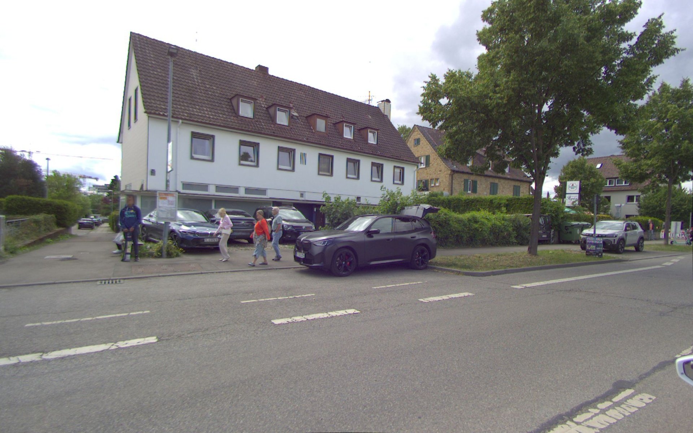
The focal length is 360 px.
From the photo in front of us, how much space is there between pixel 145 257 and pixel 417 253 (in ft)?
26.6

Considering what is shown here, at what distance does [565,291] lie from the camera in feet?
24.9

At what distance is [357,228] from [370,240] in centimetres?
50

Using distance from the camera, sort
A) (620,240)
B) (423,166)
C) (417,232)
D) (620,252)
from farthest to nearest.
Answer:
(423,166)
(620,240)
(620,252)
(417,232)

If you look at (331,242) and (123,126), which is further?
(123,126)

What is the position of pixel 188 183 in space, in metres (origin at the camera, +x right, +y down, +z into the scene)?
(-8.74, -1.84, 19.38)

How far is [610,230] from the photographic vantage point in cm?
1817

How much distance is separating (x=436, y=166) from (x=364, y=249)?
3164 cm

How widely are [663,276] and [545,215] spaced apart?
14.5 meters

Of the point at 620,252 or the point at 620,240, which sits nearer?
the point at 620,252

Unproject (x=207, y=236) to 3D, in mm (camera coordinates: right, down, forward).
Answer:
(-4858, 569, 12209)

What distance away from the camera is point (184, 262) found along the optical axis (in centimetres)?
1001

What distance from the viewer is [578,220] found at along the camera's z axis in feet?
79.6

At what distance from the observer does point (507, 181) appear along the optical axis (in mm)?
43735

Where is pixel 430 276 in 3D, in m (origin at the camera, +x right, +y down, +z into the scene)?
(2.09, 1.43, 9.17)

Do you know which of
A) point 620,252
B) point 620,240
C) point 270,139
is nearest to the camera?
point 620,252

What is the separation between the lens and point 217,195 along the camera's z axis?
1980 centimetres

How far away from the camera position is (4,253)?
10266mm

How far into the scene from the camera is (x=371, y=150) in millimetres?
27074

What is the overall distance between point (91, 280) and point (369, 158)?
71.9ft

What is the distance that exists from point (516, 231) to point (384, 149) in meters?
11.9

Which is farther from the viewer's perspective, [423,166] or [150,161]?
[423,166]

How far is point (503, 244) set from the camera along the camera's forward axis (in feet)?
62.7
